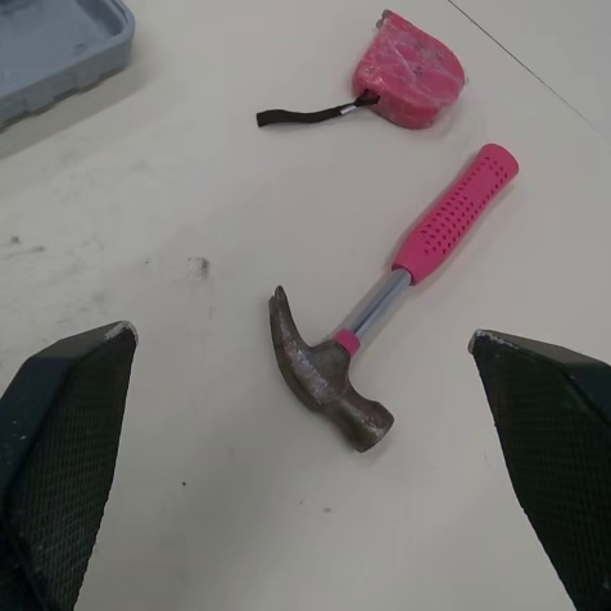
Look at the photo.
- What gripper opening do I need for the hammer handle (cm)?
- 2.0 cm
